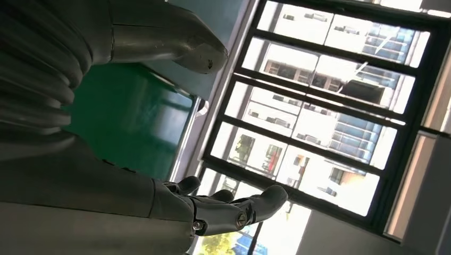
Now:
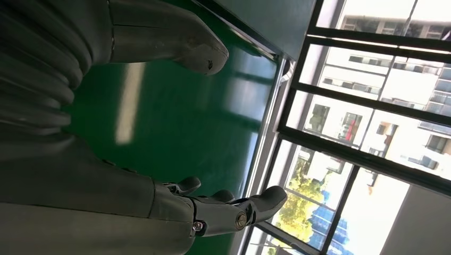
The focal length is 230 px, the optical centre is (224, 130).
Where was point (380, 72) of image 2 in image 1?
[293, 112]
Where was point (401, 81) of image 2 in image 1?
[312, 120]
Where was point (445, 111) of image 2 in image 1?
[342, 147]
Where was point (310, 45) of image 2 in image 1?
[236, 82]
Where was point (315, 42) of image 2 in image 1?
[241, 80]
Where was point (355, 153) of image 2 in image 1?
[274, 182]
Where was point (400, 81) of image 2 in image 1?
[311, 120]
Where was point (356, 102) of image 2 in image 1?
[272, 136]
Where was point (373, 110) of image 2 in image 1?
[287, 145]
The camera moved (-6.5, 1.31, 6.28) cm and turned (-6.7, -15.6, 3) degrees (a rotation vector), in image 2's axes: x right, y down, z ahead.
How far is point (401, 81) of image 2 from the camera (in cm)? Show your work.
Match in image 1: (312, 120)
Lens distortion: small
Without the rotation = (312, 120) rotated by (6.7, 15.6, -3) degrees = (395, 81)
Shift in x = 395 - 401 = -6 px, too small to triangulate
Estimated depth ~ 221.8 cm
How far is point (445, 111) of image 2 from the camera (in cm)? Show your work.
Match in image 1: (342, 147)
Lens distortion: small
Without the rotation = (342, 147) rotated by (6.7, 15.6, -3) degrees = (437, 111)
Shift in x = 437 - 445 = -8 px, too small to triangulate
Estimated depth ~ 205.3 cm
